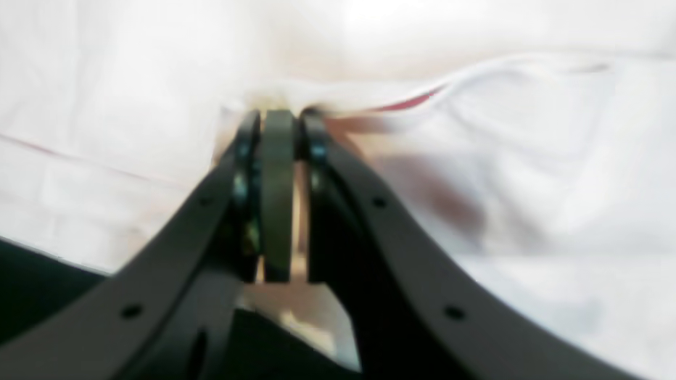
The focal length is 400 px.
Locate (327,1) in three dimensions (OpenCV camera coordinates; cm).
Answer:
(-0.5, -9.2, 18.9)

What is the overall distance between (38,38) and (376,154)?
0.220m

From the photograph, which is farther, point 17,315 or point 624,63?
point 17,315

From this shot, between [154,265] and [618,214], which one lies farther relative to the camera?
[618,214]

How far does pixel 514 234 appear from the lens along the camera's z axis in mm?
195

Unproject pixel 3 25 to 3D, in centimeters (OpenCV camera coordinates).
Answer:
(-21.3, -10.5, 22.4)

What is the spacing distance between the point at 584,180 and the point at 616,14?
69 mm

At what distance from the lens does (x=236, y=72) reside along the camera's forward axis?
0.205 meters

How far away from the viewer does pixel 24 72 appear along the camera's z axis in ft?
0.752

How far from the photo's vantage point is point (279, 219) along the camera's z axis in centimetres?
9.2

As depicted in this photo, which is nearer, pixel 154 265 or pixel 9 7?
pixel 154 265

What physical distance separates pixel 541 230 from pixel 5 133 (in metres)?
0.324

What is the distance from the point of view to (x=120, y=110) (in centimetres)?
22.2

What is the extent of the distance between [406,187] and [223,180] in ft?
0.361

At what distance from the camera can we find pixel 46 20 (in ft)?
0.716

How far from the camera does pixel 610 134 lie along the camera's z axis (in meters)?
0.182

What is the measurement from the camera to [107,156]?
23.1cm
